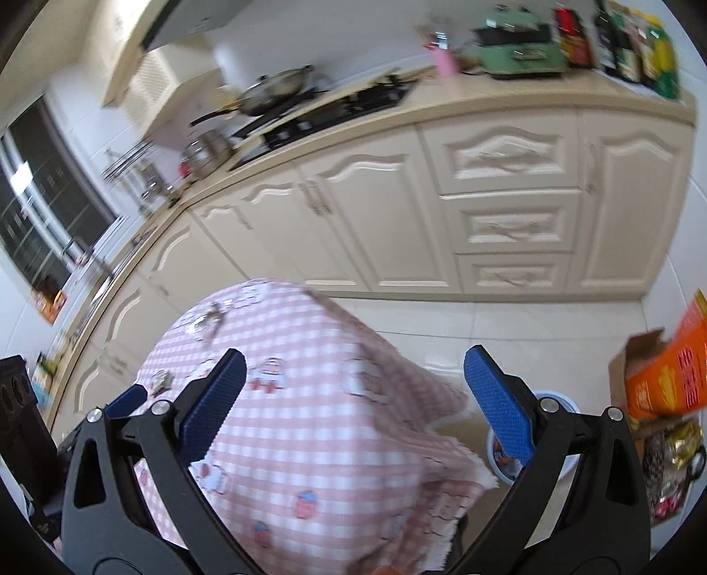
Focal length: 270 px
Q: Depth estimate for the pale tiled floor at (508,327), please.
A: 0.903 meters
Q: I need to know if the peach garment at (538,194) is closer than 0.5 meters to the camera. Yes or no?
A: The camera can't see the peach garment from here.
